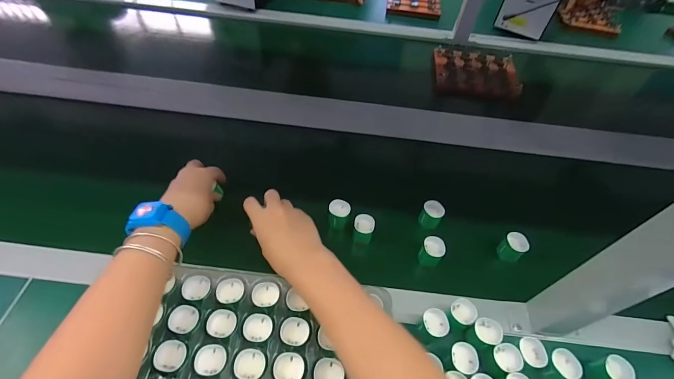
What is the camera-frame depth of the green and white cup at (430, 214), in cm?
49.1
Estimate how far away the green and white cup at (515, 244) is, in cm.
47.0
